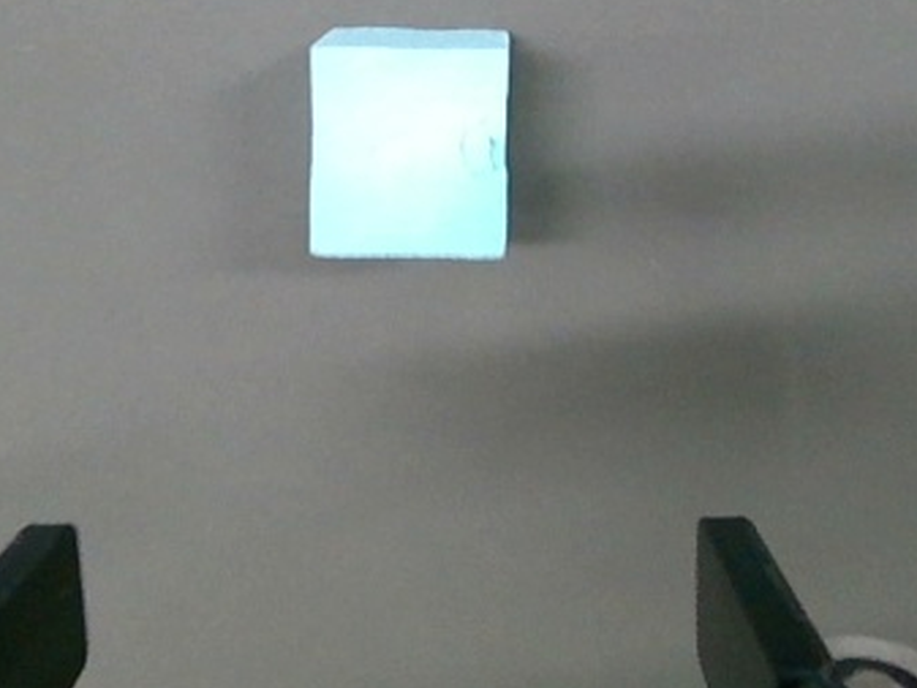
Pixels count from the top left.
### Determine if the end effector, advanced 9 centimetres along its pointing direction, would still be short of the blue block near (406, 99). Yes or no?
yes

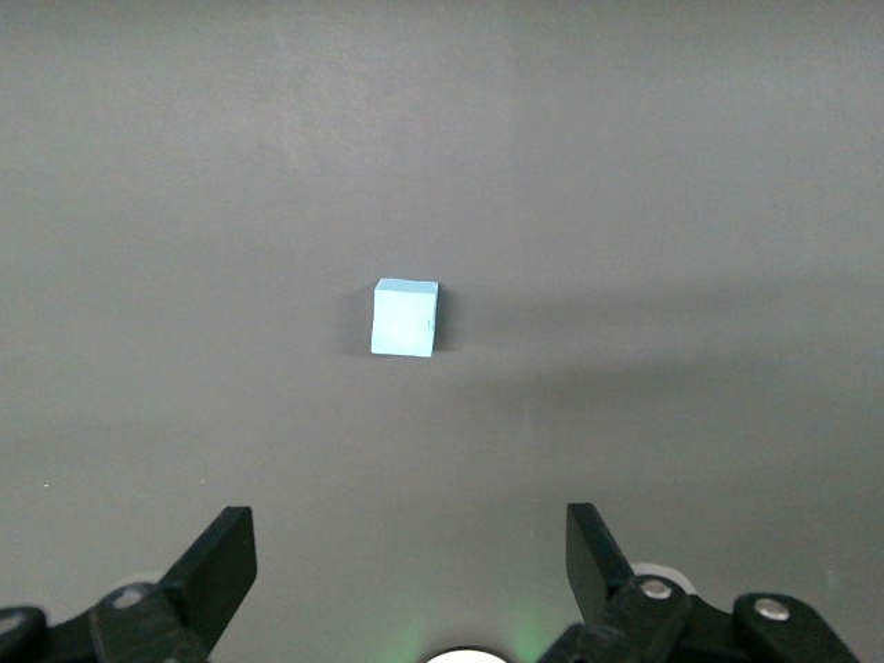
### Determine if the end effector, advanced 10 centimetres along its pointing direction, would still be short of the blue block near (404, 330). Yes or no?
yes

